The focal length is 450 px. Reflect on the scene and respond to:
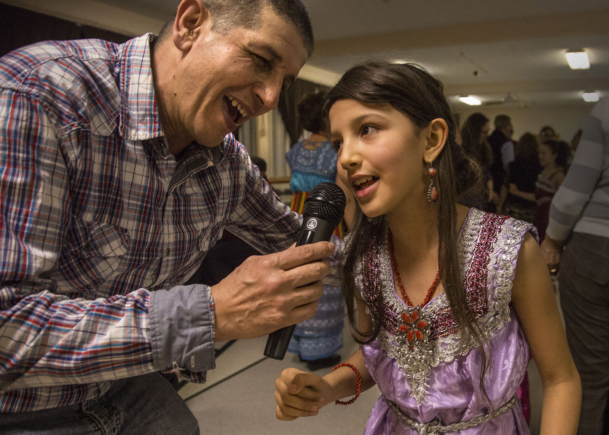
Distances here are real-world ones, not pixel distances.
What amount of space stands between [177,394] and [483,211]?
0.91 m

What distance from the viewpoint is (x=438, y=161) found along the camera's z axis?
1.07 metres

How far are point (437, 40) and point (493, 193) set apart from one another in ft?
13.1

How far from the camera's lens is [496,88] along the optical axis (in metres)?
10.9

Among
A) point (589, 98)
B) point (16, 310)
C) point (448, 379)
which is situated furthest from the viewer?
point (589, 98)

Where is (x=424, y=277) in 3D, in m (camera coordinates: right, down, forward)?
(0.29, 0.14, 1.08)

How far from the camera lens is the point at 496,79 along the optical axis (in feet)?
34.2

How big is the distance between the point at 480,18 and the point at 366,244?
590 centimetres

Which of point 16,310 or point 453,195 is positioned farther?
point 453,195

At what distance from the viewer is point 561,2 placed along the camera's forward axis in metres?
5.18

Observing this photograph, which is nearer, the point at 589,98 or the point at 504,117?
the point at 504,117

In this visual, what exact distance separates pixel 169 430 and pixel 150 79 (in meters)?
0.76

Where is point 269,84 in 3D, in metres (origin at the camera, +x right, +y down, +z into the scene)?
(-0.08, -0.29, 0.99)

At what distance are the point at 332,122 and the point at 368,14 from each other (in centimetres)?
526

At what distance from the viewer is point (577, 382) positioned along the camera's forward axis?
995 millimetres

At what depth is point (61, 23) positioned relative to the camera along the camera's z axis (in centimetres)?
447

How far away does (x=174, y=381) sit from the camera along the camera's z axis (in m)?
2.20

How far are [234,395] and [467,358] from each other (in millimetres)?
1745

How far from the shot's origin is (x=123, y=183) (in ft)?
3.02

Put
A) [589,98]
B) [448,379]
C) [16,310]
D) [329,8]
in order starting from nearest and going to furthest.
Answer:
[16,310] < [448,379] < [329,8] < [589,98]

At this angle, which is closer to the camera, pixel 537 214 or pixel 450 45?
pixel 537 214

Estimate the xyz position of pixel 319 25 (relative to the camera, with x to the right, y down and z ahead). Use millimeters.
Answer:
(207, -2648, 6227)

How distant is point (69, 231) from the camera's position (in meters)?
0.89
